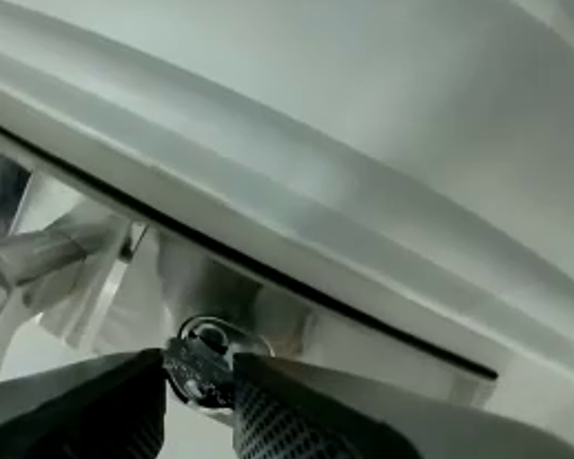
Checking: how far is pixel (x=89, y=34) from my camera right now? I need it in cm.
8.4
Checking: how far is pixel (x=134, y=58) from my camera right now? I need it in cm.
8.8
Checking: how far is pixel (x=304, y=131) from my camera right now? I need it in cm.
9.6
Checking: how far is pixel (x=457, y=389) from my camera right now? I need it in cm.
14.5
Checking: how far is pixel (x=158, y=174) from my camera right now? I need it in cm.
12.2
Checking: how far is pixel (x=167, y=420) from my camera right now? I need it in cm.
14.1
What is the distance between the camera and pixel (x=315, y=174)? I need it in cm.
10.1
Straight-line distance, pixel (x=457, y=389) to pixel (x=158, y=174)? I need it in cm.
16.0
